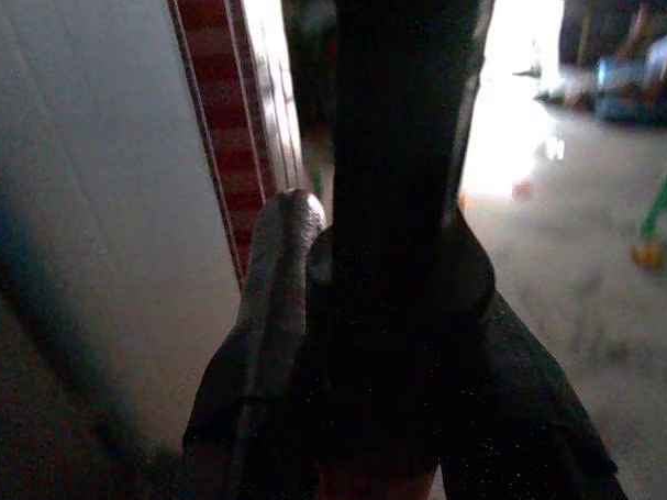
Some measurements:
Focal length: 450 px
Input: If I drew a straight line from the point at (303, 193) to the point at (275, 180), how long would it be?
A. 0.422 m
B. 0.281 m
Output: A
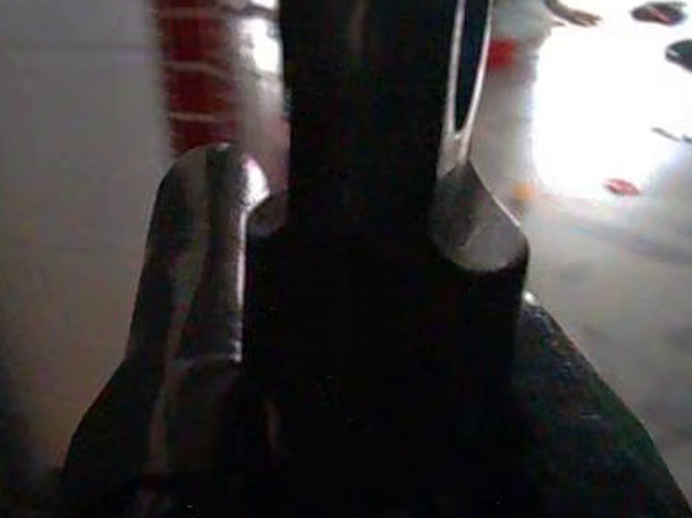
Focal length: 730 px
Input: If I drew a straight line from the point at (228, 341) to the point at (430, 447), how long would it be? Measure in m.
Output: 0.020 m
